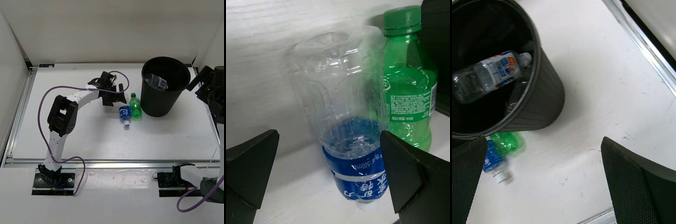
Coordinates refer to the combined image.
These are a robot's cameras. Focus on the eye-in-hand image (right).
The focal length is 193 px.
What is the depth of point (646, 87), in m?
0.465
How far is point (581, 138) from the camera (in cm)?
50.0
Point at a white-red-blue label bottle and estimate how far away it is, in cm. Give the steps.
Position in the image: (487, 74)
Edge pixels: (485, 59), (497, 88)
Size in the image = √((497 − 485)² + (88 − 59)²) = 31 px
Physical size ≈ 6.2 cm
Depth = focal length × physical size / size in the image = 193 × 6.2 / 31 = 38.6 cm
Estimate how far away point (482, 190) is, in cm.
57.2
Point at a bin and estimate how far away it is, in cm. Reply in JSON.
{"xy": [541, 104], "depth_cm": 34.7}
